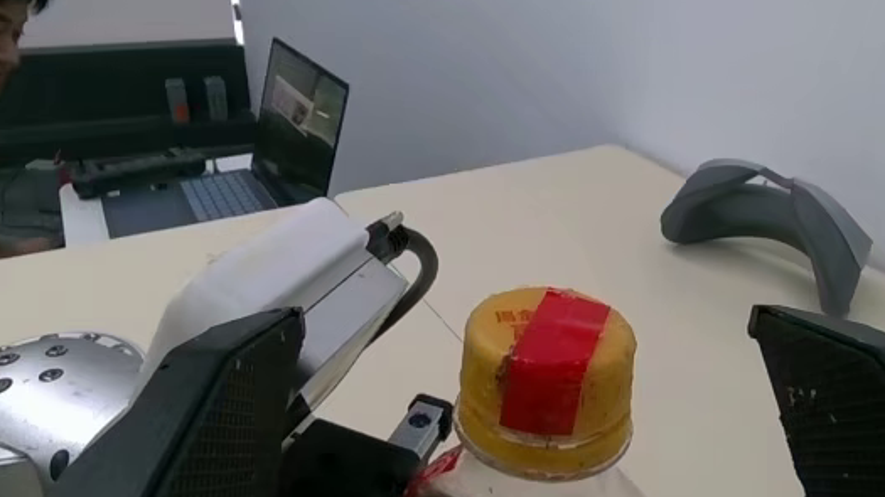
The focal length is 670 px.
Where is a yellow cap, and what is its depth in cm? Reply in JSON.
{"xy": [543, 411], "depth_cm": 9.8}
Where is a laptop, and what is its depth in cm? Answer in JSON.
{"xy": [304, 105], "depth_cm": 88.9}
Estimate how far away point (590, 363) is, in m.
0.10
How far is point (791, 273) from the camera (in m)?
0.58
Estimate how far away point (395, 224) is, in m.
0.16
